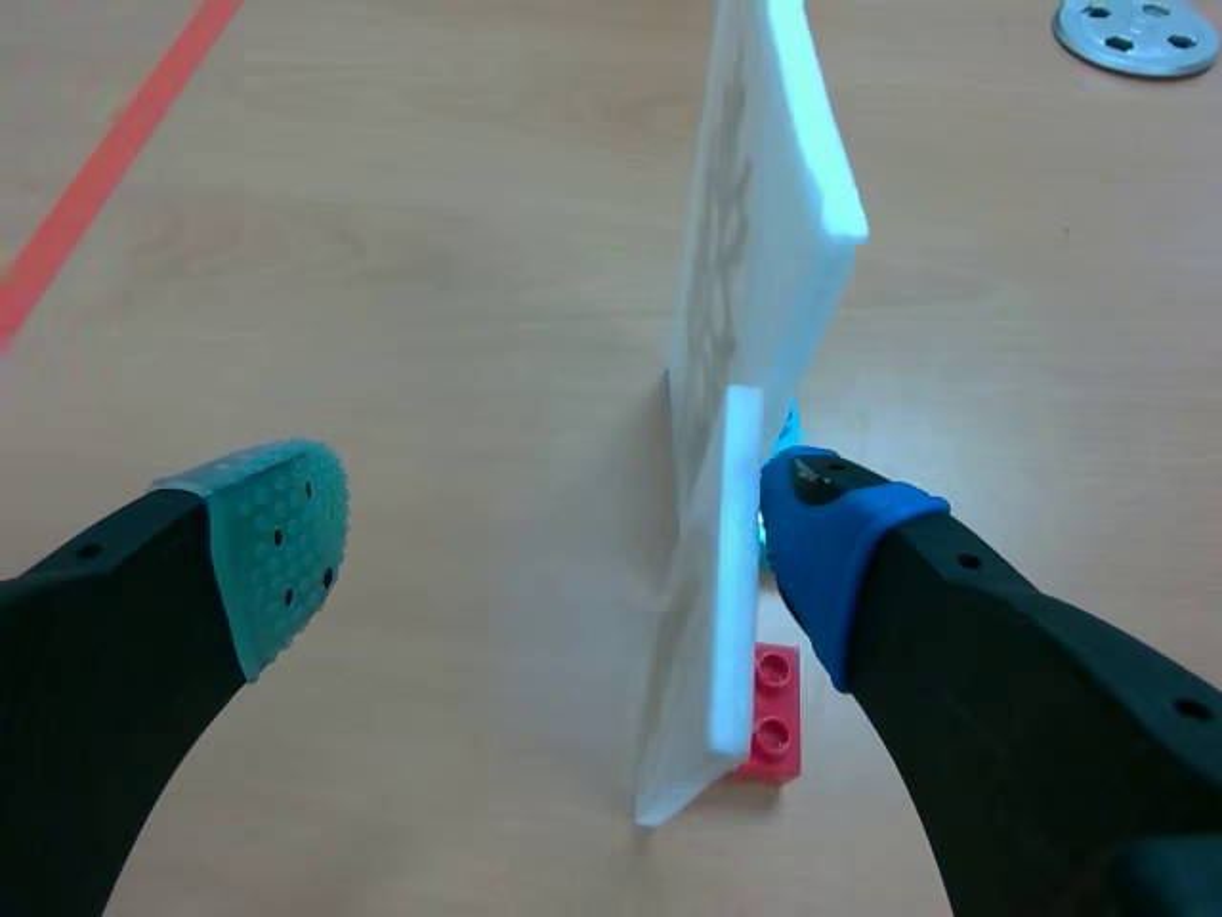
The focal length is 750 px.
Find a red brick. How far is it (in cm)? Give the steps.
Location: (774, 713)
Endpoints: (764, 781), (789, 646)
Apparent span = √((789 − 764)² + (781 − 646)²) = 137 px
Real span ≈ 3.5 cm
Distance from the camera = focal length × real span ÷ apparent span = 750 × 3.5 ÷ 137 = 19.2 cm
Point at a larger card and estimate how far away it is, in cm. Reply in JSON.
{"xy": [764, 172], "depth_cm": 12.0}
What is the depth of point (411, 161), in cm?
33.3
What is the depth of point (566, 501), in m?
0.245
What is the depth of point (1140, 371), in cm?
27.1
